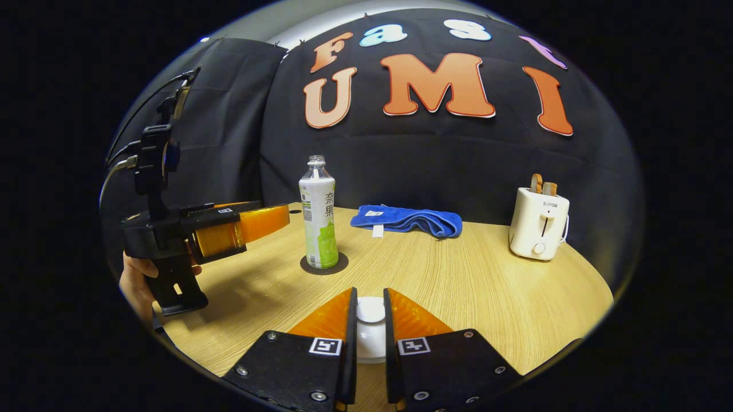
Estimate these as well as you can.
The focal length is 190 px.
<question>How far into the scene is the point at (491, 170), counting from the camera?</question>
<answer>approximately 429 mm</answer>
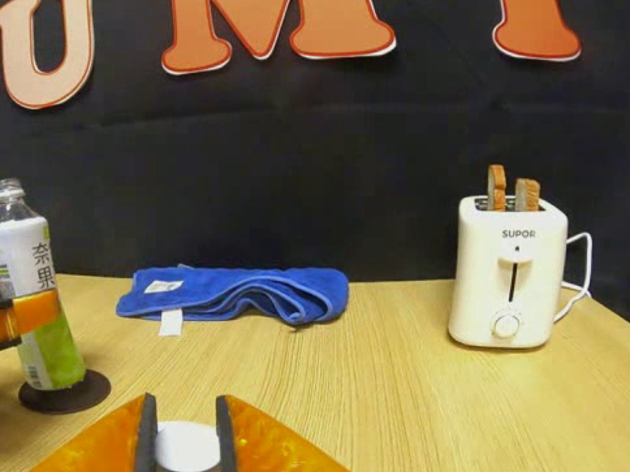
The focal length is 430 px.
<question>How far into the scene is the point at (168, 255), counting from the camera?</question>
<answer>approximately 663 mm</answer>
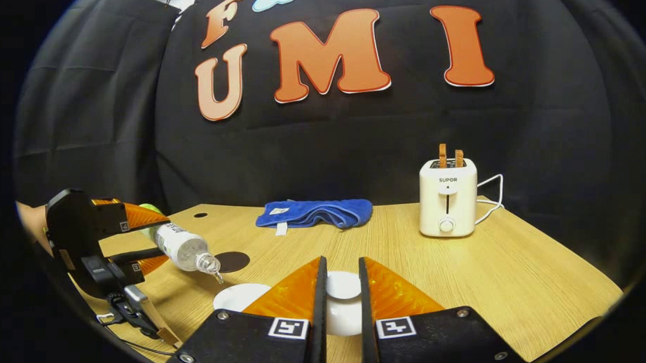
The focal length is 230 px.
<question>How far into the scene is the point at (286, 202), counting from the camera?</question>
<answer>approximately 732 mm</answer>
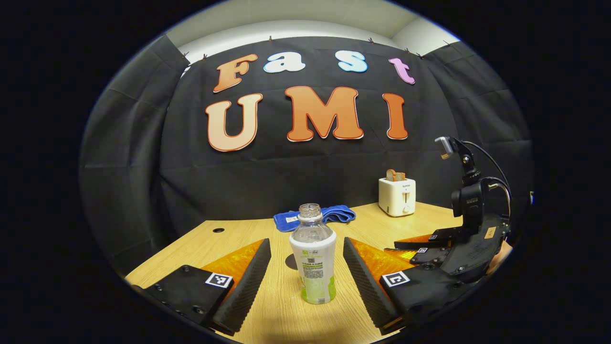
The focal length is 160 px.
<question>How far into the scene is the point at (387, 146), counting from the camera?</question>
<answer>approximately 702 mm</answer>
